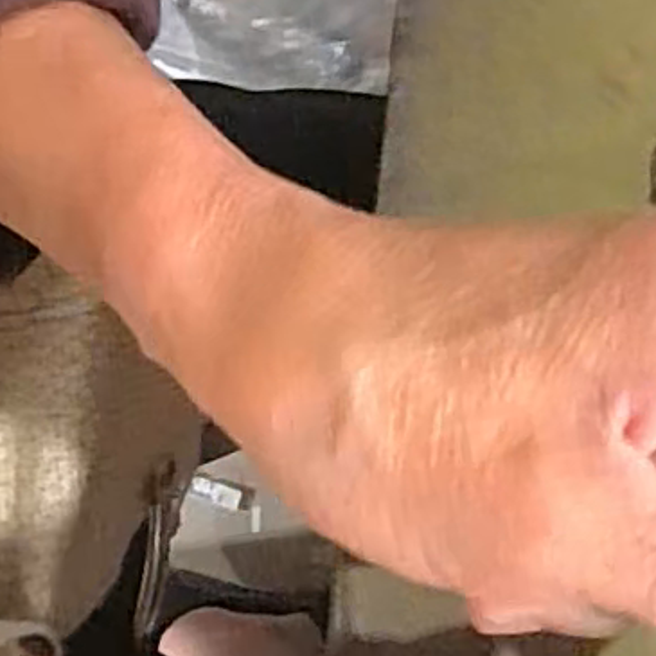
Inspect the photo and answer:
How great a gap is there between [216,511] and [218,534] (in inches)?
0.81

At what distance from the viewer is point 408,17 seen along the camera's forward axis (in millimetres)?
224

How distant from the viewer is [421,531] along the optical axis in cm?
14.6

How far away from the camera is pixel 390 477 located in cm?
14.5

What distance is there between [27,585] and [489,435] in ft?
0.805

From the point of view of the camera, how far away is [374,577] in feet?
0.703

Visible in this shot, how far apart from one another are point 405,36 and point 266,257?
8.8cm

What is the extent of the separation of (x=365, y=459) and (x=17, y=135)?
3.72 inches

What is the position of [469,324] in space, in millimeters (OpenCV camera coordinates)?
(21, -1, 146)

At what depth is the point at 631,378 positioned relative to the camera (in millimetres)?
144

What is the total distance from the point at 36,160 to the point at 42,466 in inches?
7.16

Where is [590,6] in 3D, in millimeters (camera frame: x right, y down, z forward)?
(60, -74, 223)

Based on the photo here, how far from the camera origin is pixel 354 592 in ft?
0.702

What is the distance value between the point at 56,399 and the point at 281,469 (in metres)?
0.208

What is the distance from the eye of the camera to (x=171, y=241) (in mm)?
166

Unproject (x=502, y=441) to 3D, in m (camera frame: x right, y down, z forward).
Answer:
(0.025, 0.016, 0.143)

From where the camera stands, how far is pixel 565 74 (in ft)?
0.728

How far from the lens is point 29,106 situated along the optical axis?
19.0 centimetres
